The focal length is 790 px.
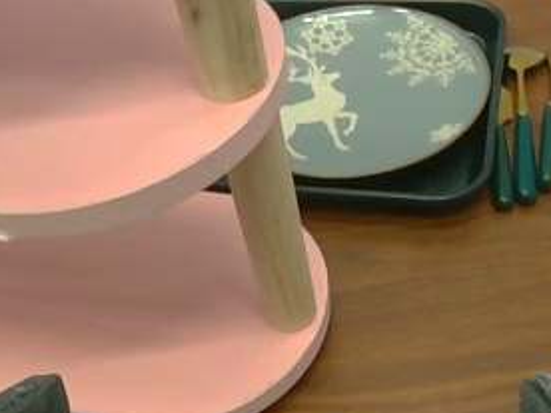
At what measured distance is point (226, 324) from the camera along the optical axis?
0.455 metres

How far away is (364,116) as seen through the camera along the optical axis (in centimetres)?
59.7

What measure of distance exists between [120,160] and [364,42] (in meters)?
0.390

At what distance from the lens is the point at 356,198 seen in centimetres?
52.8

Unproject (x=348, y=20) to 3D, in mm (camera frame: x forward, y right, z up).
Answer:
(685, 62, 156)

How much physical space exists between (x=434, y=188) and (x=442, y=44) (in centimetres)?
15.2

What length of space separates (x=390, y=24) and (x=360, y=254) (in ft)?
0.784

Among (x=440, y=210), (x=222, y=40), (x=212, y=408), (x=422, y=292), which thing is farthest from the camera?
(x=440, y=210)

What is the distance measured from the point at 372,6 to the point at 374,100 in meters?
0.120

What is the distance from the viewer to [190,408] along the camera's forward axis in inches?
16.50

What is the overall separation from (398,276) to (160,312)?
15.1cm

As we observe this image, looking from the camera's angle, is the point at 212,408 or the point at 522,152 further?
the point at 522,152

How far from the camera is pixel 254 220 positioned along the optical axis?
1.247 ft

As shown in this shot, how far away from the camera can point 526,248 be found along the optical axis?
0.498 m

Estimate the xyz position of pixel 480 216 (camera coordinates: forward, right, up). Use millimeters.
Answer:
(524, 137, -7)

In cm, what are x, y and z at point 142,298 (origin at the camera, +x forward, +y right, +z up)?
(47.9, -8.1, -5.6)

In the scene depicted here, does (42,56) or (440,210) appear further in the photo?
(440,210)

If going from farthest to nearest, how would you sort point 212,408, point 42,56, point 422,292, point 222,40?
point 422,292 → point 212,408 → point 42,56 → point 222,40

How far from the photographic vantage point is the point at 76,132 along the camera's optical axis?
1.084 feet

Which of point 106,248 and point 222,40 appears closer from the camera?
point 222,40

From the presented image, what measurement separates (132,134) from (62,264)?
0.214 m

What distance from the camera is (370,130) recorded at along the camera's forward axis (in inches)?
22.95

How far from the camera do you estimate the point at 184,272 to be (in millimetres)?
488
